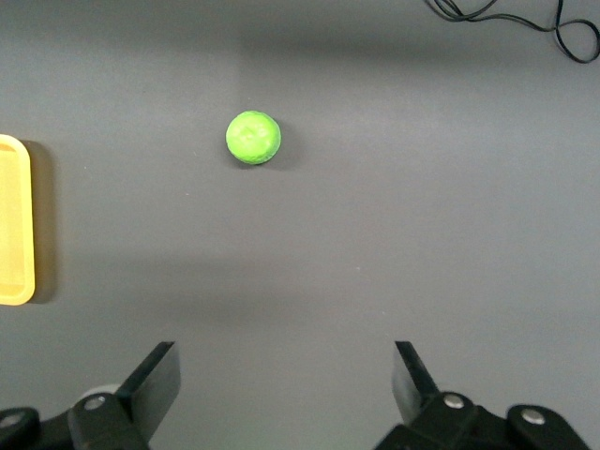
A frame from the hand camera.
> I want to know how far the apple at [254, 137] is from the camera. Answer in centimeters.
47.6 cm.
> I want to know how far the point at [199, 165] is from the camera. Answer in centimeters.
55.3 cm.
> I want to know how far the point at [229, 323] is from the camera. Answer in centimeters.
59.8 cm.
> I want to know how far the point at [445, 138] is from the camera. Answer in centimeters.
53.8 cm.
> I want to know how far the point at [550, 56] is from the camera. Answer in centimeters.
51.5 cm.
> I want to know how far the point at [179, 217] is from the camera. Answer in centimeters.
56.8 cm.
